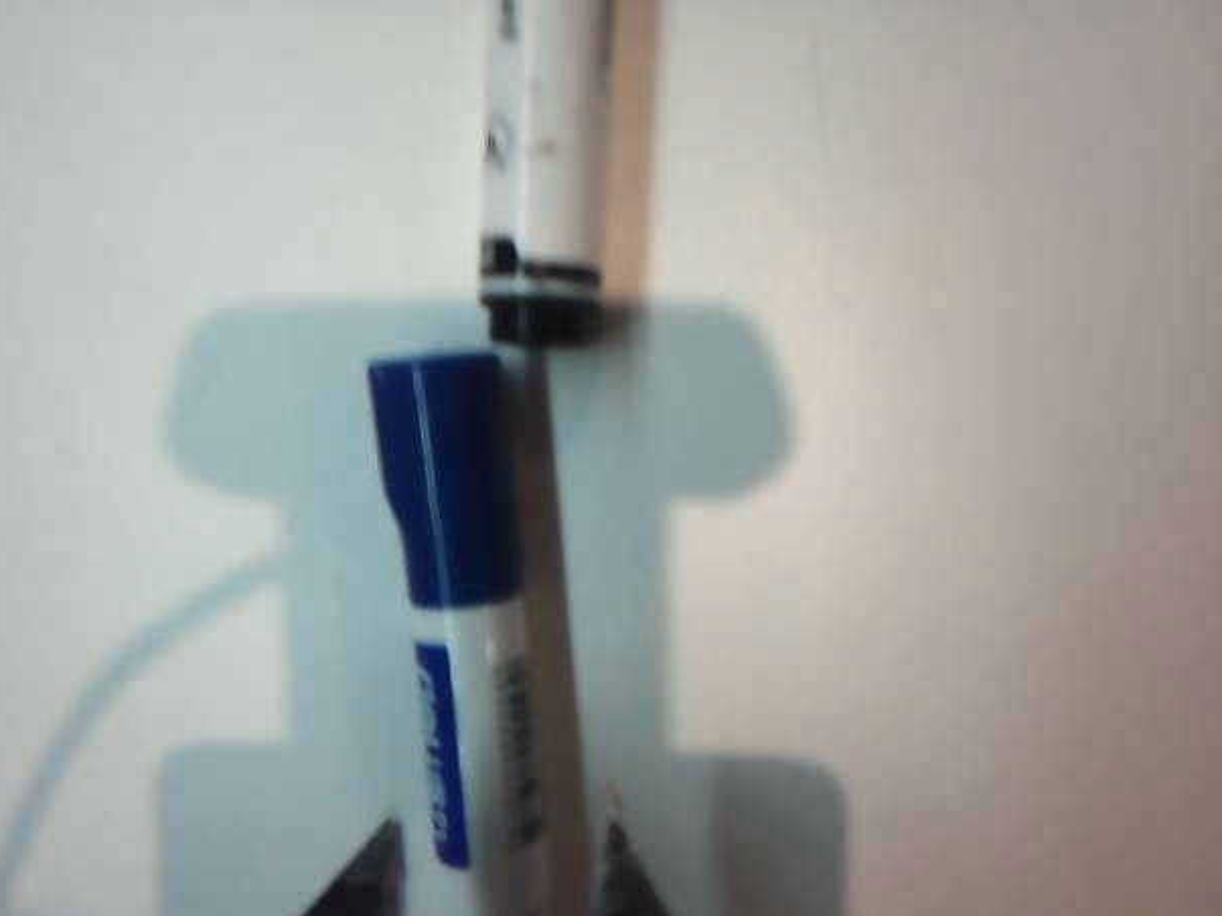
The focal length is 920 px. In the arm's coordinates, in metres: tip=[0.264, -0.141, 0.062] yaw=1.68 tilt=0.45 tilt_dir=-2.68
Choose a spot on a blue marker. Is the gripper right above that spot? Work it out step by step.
Blue marker: pixel (461, 671)
Where the gripper would land: (553, 759)
Gap right in the picture ≈ -0.011 m
Gap up in the picture ≈ 0.013 m
Picture right, in the arm's axes = (cos(yaw), sin(yaw)) = (cos(1.68), sin(1.68)) = (-0.109, 0.994)
Picture up, in the arm's axes = (-sin(yaw), cos(yaw)) = (-0.994, -0.109)
Move = gap right * picture right + gap up * picture up = -0.011 * (-0.109, 0.994) + 0.013 * (-0.994, -0.109) = (-0.012, -0.012) m
Goal = tip + move = (0.264, -0.141) + (-0.012, -0.012) = (0.252, -0.153) m
Distance to move = sqrt((-0.012)^2 + (-0.012)^2) = 0.017 m
Lined up (within 0.02 m)? 0.017 < 0.02, so yes
